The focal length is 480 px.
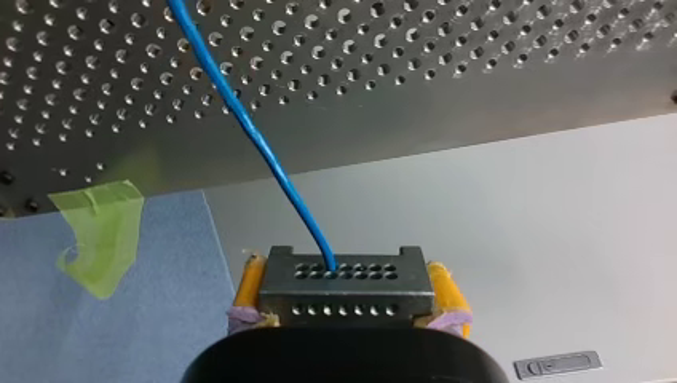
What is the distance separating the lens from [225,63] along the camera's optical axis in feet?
1.01

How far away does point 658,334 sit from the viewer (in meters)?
0.70

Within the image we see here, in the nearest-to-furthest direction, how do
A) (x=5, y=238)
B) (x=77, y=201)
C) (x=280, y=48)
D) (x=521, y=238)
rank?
(x=280, y=48) → (x=77, y=201) → (x=5, y=238) → (x=521, y=238)

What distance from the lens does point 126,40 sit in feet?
0.97

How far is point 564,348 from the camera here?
0.70 meters

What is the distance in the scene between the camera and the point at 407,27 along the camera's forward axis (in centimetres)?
29.9

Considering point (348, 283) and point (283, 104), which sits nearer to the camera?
point (348, 283)

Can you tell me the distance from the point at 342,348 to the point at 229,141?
0.29 metres

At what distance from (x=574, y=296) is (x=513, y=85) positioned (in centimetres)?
49.1

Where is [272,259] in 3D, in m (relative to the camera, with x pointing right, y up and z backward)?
(-0.018, -0.014, -0.125)

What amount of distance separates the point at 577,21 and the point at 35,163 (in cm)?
38.8

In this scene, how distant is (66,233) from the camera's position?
1.734 feet

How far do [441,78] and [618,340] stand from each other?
1.889 feet

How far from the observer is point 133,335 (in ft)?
1.91

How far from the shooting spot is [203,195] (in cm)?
55.2

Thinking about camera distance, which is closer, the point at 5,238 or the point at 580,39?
the point at 580,39

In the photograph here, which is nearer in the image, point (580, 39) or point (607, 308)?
point (580, 39)

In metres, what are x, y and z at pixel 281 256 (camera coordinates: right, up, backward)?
(-0.015, -0.013, -0.126)

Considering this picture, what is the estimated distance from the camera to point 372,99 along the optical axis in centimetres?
33.4

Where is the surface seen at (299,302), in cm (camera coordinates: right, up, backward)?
(-1.0, -2.3, -11.2)

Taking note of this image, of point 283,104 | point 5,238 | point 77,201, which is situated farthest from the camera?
point 5,238

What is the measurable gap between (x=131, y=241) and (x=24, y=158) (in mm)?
96

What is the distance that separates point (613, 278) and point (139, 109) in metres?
0.67
